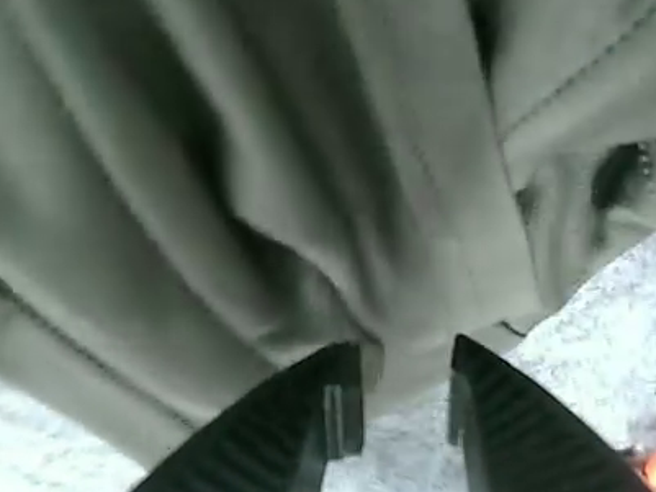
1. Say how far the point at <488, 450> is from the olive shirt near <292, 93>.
6.7 centimetres
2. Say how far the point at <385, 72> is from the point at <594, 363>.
11.0 centimetres
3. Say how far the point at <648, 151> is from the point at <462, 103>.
3.9 centimetres
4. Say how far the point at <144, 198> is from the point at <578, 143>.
8.0 centimetres
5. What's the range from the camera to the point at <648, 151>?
13.5 centimetres
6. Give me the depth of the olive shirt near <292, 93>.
12.8 centimetres
